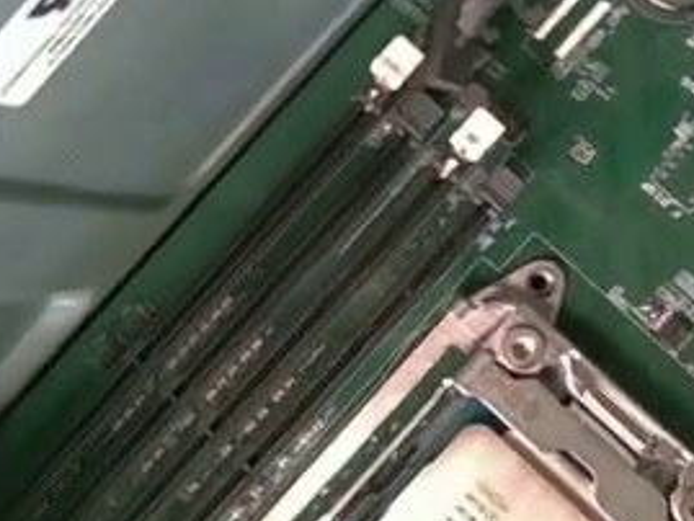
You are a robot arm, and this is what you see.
Out of the spot at pixel (1, 132) and the spot at pixel (310, 248), which is closer in? Answer: The spot at pixel (1, 132) is in front.
What distance separates the spot at pixel (450, 137) from the camera? Use m. Answer: Its depth is about 0.199 m.
Could you estimate how far the spot at pixel (635, 403) is from the camera? Use m. Answer: That's 0.202 m.
Estimate the distance from the camera to the spot at pixel (470, 272). Use m. Answer: It's roughly 0.208 m from the lens.
Give me the depth of the spot at pixel (377, 370). Use m. Answer: It's roughly 0.209 m from the lens.
How far does the spot at pixel (63, 346) lie from the point of view of this shot? Use m. Answer: Roughly 0.218 m from the viewpoint.
